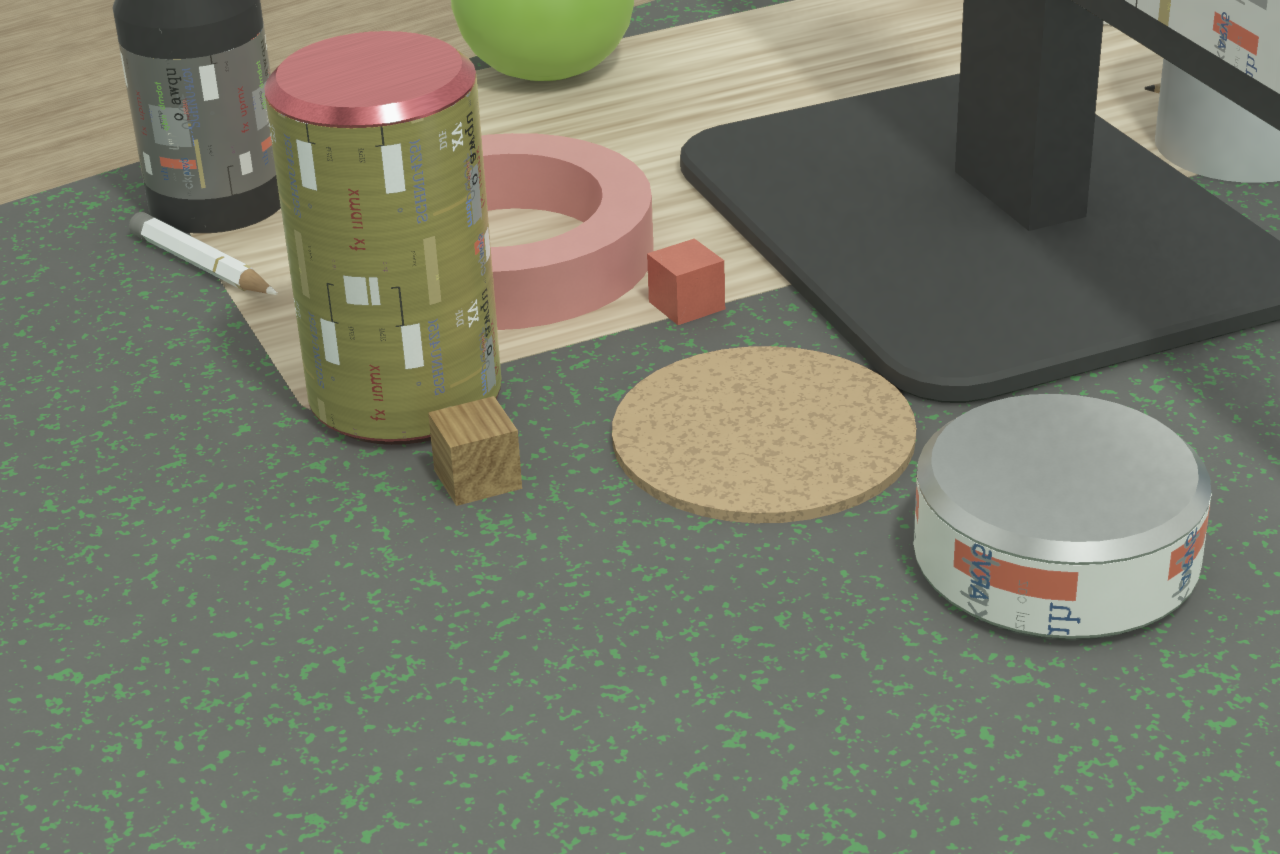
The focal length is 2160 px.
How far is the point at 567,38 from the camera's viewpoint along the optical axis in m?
0.917

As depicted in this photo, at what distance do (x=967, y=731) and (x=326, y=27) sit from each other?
2195mm

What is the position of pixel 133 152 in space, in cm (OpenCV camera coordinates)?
(-55.7, -30.2, 237.6)

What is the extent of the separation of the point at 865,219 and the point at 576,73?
7.30 inches

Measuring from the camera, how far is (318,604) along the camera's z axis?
0.646m

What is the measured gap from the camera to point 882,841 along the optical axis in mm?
554

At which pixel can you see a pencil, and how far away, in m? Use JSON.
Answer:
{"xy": [198, 253], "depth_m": 0.816}

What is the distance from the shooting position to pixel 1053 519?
0.609 meters

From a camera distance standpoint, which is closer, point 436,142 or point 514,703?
point 514,703

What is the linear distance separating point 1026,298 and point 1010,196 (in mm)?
63

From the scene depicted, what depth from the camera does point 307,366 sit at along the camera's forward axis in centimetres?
71.5

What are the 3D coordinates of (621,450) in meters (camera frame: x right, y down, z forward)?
(-0.006, 0.008, 0.702)

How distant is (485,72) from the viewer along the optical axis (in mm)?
967

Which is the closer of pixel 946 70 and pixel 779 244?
pixel 779 244

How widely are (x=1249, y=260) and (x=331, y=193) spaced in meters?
0.336

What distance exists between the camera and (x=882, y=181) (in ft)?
2.762

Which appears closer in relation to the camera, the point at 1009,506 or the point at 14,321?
the point at 1009,506

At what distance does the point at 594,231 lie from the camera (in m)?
0.786
